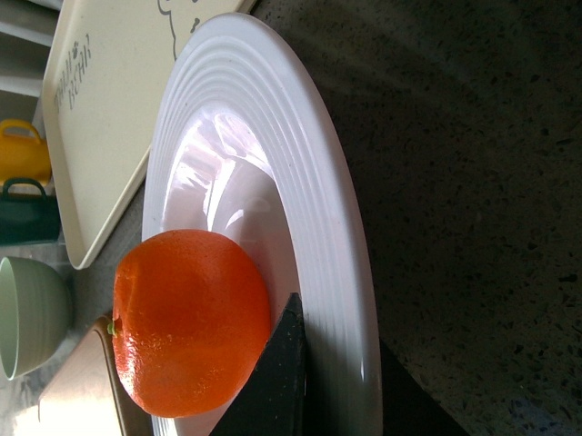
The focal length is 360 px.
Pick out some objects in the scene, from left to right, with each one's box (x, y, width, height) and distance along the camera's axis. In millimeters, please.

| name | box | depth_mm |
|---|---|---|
| light green cup | [0, 257, 72, 123] | 395 |
| yellow mug | [0, 119, 51, 66] | 465 |
| dark green mug | [0, 178, 61, 68] | 439 |
| orange fruit | [112, 230, 159, 188] | 128 |

